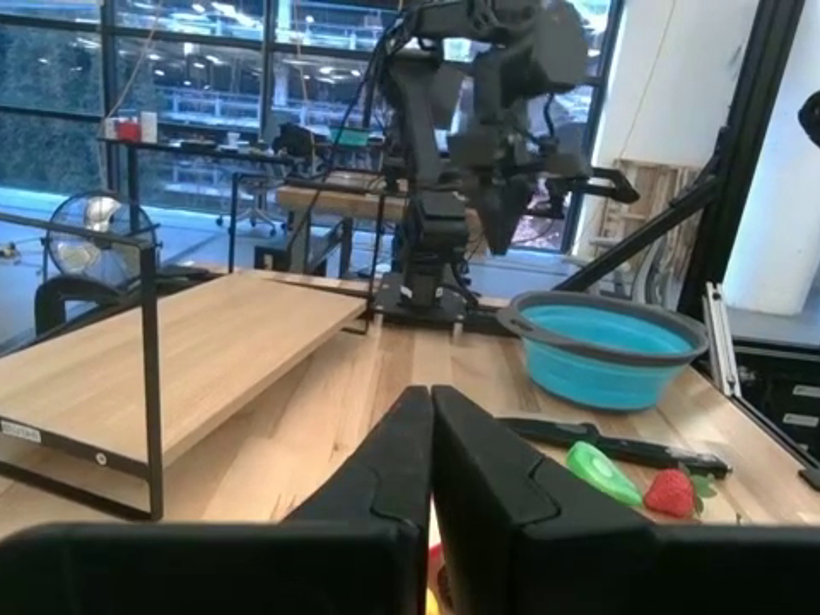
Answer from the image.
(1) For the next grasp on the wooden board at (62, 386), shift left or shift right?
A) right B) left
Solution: B
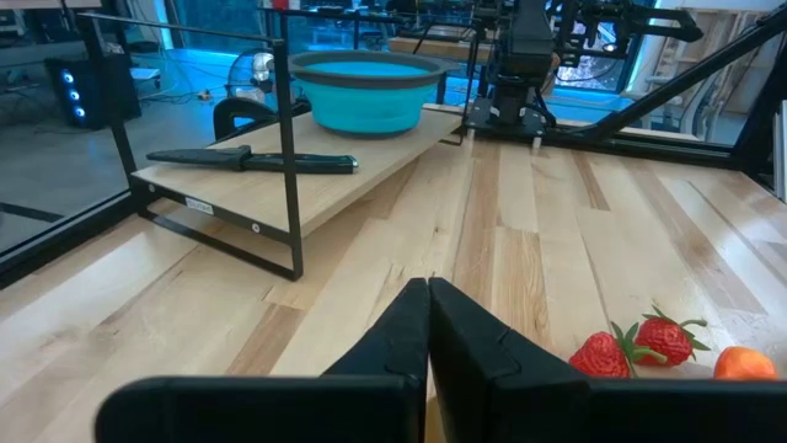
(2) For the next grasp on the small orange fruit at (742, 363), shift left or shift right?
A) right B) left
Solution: A
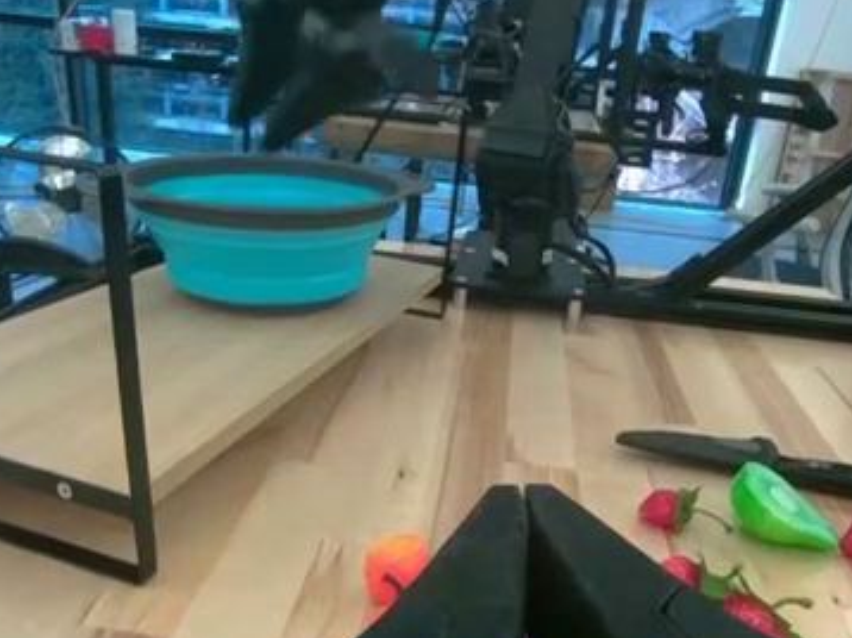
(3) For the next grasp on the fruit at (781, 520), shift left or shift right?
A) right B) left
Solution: A
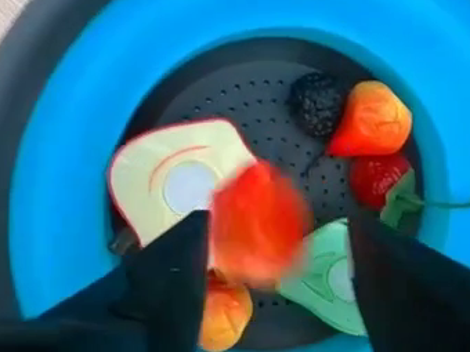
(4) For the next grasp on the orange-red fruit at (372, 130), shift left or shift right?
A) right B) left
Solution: A
